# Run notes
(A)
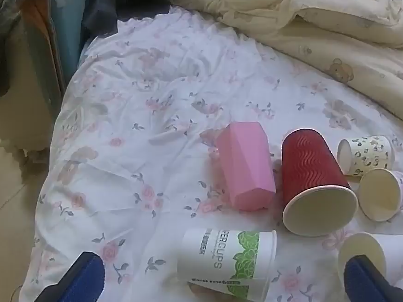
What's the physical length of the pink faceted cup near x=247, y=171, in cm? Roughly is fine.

11 centimetres

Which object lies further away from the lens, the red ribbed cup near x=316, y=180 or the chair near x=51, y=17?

the chair

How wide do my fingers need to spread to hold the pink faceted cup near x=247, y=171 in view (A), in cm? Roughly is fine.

6 centimetres

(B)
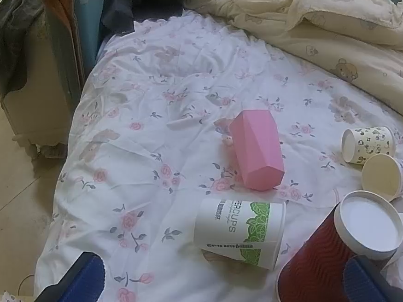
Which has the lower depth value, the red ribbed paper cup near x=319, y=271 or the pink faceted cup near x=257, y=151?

the red ribbed paper cup

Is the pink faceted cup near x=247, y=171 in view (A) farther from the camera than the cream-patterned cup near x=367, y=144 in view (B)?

no

